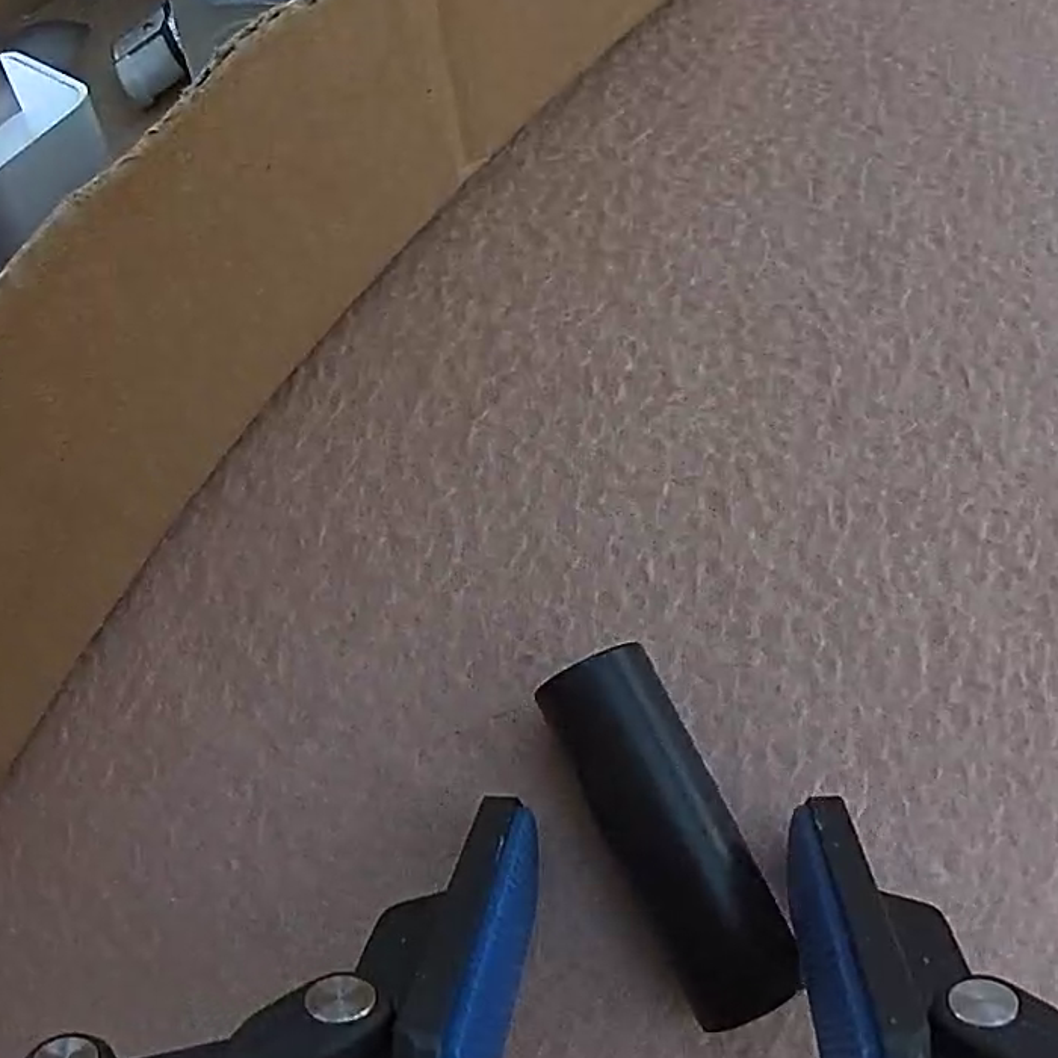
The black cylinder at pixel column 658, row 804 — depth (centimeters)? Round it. About 12 cm.
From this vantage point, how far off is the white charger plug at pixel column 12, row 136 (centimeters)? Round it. About 10 cm.
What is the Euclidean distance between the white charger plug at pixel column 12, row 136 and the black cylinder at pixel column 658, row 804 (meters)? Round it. About 0.13 m.
